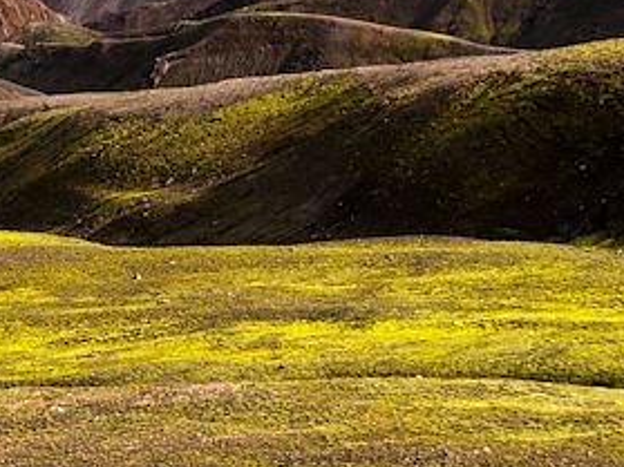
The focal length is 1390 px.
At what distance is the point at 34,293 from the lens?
70.8 m

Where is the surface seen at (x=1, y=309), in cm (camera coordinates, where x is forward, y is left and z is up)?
(6467, 1463, -363)

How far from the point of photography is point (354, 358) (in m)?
48.8

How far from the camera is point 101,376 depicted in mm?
47532

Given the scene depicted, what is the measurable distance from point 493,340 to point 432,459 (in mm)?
17354

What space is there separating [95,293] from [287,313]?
1442 cm

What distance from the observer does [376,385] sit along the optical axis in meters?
42.7

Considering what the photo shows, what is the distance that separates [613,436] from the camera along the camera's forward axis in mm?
34798

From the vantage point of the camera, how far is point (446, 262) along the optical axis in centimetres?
7107

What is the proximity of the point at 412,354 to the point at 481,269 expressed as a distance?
2005cm

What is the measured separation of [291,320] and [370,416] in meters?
19.6

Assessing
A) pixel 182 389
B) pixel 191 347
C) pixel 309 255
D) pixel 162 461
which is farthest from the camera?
pixel 309 255

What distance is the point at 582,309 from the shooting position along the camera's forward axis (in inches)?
2250

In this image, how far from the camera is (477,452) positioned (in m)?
34.0

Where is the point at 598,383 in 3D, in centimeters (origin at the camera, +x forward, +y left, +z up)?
(4349, -824, -442)

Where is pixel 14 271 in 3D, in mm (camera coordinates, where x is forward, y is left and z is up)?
(77719, 16801, -2193)

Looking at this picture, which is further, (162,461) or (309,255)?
(309,255)

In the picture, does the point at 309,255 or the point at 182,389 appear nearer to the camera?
the point at 182,389

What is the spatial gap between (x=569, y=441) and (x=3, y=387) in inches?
801

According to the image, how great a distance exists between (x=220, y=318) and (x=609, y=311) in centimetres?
1510

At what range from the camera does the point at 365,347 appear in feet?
167

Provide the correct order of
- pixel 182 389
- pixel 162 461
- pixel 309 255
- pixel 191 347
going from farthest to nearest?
pixel 309 255 → pixel 191 347 → pixel 182 389 → pixel 162 461

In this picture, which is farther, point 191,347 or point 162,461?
point 191,347
